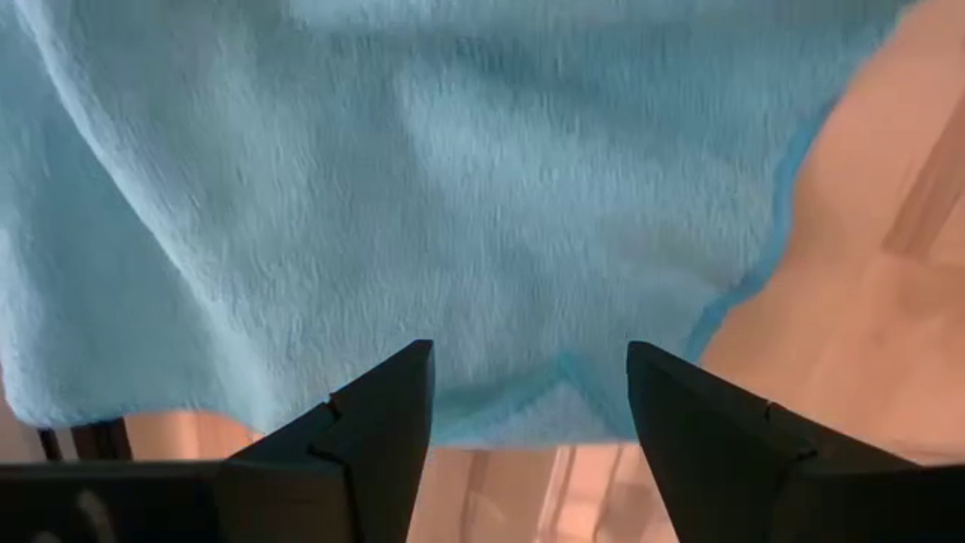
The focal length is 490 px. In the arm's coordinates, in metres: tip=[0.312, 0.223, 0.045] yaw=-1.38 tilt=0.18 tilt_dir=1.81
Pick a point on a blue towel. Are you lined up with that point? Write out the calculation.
Blue towel: pixel (320, 181)
Going straight down, the gripper lands at: (542, 305)
Gap right in the image ≈ -0.055 m
Gap up in the image ≈ 0.035 m
Image right, in the arm's axes = (cos(yaw), sin(yaw)) = (cos(-1.38), sin(-1.38)) = (0.190, -0.982)
Image up, in the arm's axes = (-sin(yaw), cos(yaw)) = (0.982, 0.190)
Move = gap right * image right + gap up * image up = -0.055 * (0.190, -0.982) + 0.035 * (0.982, 0.190) = (0.024, 0.061) m
New position = tip + move = (0.312, 0.223) + (0.024, 0.061) = (0.336, 0.284) m
Distance to move = sqrt(0.024^2 + 0.061^2) = 0.066 m
Lined up (within 0.02 m)? 0.066 >= 0.02, so no
